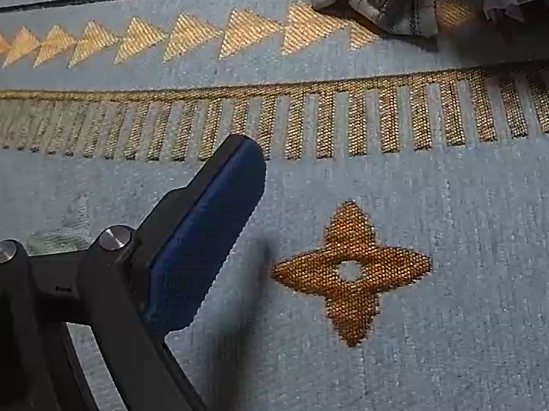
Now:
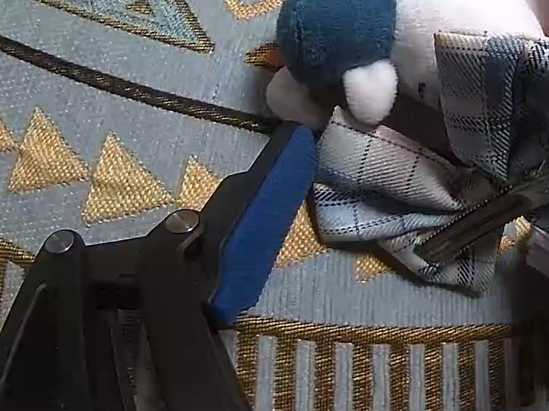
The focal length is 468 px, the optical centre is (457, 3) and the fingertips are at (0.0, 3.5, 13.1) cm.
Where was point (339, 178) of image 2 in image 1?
out of view
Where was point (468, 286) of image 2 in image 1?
[419, 32]
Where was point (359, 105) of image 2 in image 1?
out of view
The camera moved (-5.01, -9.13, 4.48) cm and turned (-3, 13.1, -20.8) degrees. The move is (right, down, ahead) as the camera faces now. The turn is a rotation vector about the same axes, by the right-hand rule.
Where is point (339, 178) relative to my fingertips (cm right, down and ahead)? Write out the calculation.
Match in image 1: out of view, so can't triangulate
Depth: about 11.3 cm
Right of the camera: about -3.1 cm
Down from the camera: about 4.5 cm
From the fingertips = (right, down, depth) - fingertips = (-3.1, 4.5, 11.3) - (0.0, 3.5, 13.1) = (-3.1, 1.0, -1.8) cm
Would the fingertips close on that exact spot? maybe
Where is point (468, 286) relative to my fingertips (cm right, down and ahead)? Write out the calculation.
Match in image 1: (419, 32)
Lens distortion: too large to triangulate
Depth: about 12.3 cm
Right of the camera: about 0.4 cm
Down from the camera: about 8.5 cm
From the fingertips = (right, down, depth) - fingertips = (0.4, 8.5, 12.3) - (0.0, 3.5, 13.1) = (0.4, 5.0, -0.8) cm
Would the fingertips close on that exact spot? no
